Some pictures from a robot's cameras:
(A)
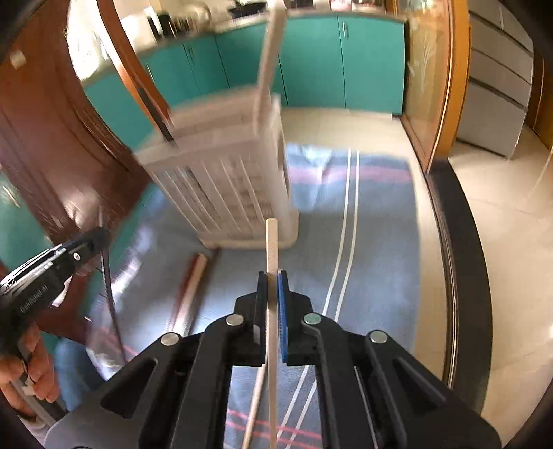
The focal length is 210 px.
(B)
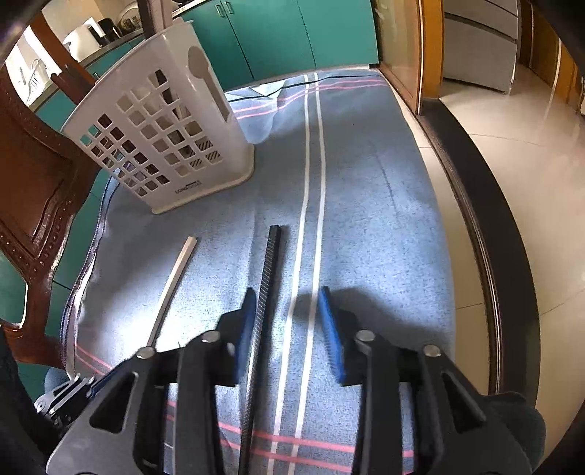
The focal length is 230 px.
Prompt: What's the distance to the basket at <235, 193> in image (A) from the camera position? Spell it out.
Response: Twenty-one centimetres.

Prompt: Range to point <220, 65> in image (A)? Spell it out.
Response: One hundred twenty centimetres.

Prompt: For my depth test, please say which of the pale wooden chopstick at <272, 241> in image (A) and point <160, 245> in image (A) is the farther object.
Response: Point <160, 245> in image (A).

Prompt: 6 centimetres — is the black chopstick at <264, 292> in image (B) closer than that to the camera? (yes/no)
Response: No.

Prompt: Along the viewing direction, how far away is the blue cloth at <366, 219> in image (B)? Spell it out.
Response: Fifteen centimetres.

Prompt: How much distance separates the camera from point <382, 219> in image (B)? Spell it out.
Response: Fourteen centimetres.

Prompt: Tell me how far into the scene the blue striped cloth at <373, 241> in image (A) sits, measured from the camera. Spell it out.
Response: Twenty-three centimetres.

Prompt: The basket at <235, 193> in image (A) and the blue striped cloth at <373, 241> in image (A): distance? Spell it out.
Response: Seventeen centimetres.

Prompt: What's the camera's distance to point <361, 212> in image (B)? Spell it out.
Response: Fifteen centimetres.

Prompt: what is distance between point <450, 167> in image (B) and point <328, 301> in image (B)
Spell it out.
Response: Eighty-three centimetres.

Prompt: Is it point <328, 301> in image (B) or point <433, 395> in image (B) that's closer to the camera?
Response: Point <433, 395> in image (B).

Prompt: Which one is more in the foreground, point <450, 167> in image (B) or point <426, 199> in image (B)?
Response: Point <426, 199> in image (B).

